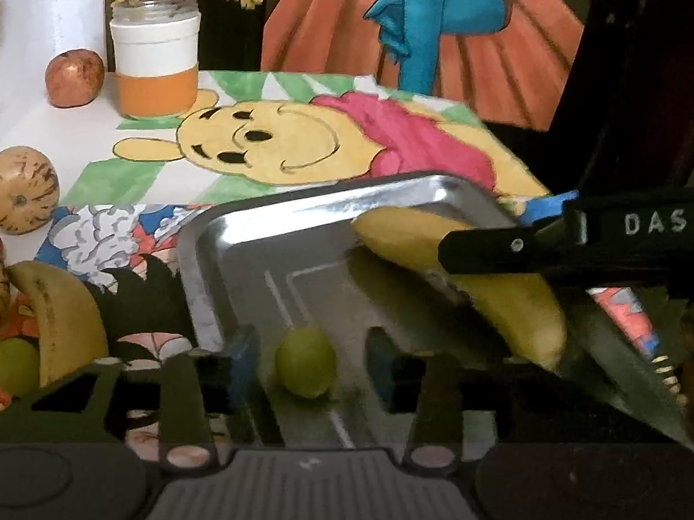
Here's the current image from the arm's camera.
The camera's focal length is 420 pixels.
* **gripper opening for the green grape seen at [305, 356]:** 2.4 centimeters
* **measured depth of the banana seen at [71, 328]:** 14.1 centimeters
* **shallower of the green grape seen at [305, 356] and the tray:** the green grape
